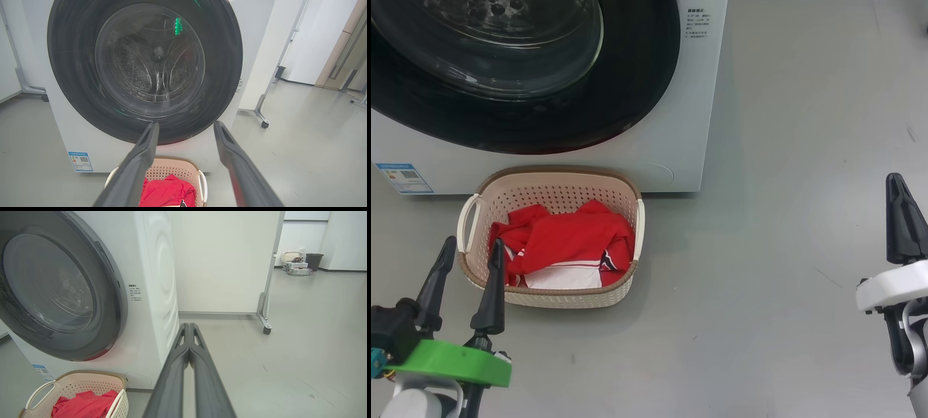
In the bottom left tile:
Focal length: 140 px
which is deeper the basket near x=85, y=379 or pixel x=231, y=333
pixel x=231, y=333
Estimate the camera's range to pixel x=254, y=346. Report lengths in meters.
0.800 meters
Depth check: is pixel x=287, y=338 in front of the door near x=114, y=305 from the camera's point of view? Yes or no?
no
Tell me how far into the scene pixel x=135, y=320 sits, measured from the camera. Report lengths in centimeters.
42.9 centimeters
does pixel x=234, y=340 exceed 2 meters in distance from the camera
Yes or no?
no
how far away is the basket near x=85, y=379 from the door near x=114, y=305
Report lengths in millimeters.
382 millimeters
